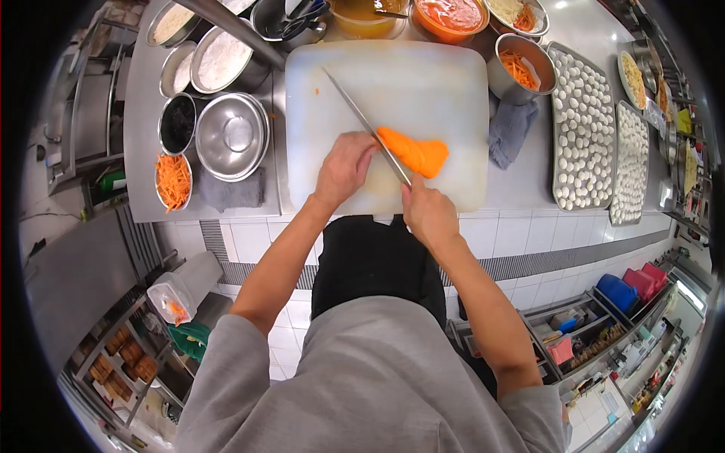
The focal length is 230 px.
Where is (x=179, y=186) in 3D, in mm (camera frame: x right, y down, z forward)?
(-441, -80, 387)

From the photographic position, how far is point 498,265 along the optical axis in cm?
158.1

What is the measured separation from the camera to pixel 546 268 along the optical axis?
4.973ft

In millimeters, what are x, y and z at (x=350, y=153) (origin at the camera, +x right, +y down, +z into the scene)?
(-34, -102, 333)

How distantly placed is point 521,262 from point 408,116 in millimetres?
1723

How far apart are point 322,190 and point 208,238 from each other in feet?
4.737

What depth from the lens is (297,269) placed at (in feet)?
1.174

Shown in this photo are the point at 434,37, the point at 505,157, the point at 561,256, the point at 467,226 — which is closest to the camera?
the point at 434,37

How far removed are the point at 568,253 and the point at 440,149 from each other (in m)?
1.935

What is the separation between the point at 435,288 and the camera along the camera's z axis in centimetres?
56.1

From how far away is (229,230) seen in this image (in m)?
1.331

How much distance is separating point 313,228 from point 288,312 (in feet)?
4.579

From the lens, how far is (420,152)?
1.268 ft

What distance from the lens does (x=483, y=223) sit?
1.357 metres

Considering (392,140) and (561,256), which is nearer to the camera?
(392,140)

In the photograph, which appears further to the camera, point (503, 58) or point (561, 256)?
point (561, 256)

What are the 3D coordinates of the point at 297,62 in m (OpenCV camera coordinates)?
(-0.142, -0.299, 0.343)

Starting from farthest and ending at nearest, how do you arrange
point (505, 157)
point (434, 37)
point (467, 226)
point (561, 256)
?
point (561, 256), point (467, 226), point (505, 157), point (434, 37)

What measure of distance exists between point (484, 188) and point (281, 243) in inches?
15.66

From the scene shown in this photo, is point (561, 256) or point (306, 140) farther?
point (561, 256)

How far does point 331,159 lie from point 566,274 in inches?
87.00

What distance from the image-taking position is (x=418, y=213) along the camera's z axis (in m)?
0.359

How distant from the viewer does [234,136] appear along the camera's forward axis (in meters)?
0.383
